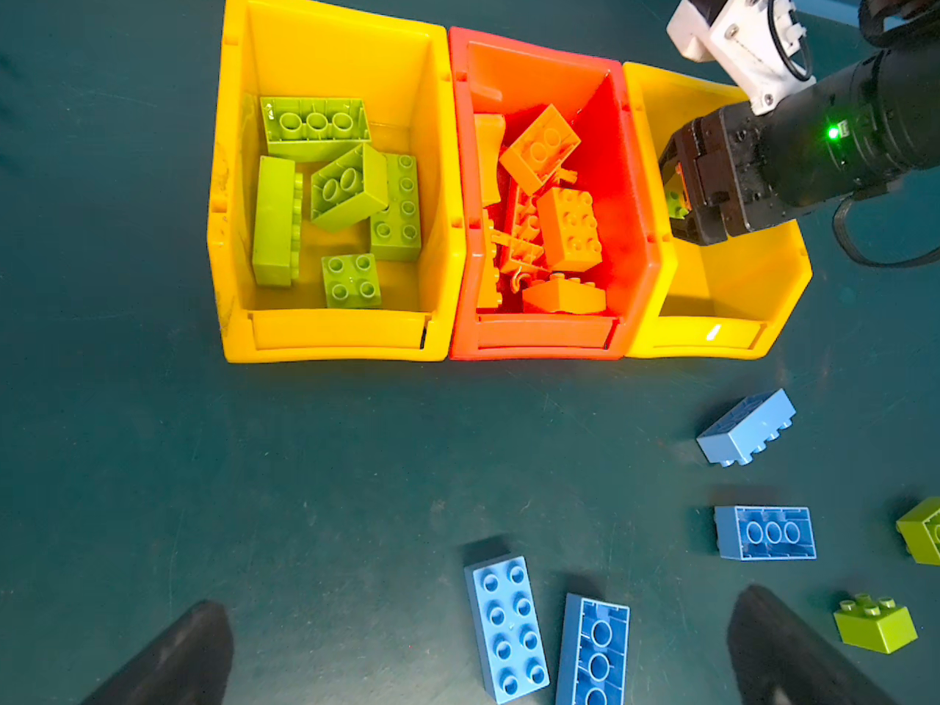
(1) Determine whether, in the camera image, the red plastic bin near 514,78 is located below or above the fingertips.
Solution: above
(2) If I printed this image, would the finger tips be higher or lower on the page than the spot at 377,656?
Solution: higher
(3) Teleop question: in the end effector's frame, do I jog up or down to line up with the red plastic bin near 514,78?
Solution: up
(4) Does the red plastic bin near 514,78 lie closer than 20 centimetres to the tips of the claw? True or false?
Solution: false
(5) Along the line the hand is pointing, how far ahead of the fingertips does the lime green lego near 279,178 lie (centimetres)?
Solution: about 23.5 centimetres
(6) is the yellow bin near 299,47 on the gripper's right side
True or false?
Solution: false
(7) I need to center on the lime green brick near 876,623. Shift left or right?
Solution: right
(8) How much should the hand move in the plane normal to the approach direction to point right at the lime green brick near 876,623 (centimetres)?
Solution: 27.0 centimetres right, then 22.5 centimetres down
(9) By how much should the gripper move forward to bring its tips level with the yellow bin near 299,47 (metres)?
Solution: about 0.255 metres
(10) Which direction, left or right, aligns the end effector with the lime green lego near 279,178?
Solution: left
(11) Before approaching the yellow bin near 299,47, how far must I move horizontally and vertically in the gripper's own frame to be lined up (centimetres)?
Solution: 9.6 centimetres left, then 9.3 centimetres up
